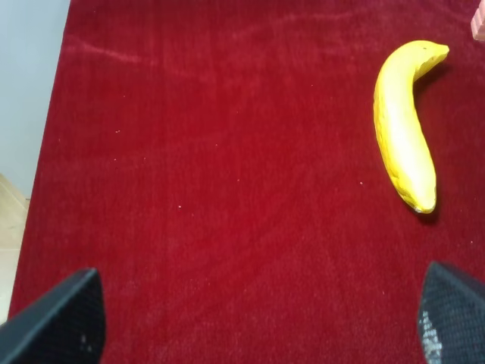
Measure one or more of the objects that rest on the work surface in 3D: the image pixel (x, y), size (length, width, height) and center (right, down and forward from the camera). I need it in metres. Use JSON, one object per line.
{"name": "yellow banana", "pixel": [408, 161], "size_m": [0.180, 0.061, 0.040], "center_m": [0.147, -0.054, 0.423]}

